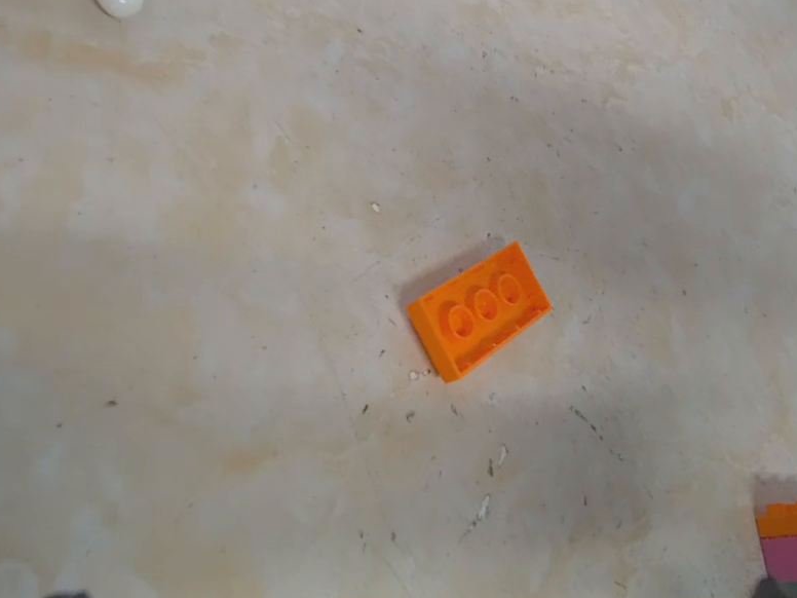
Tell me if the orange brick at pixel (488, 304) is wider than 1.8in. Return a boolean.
False
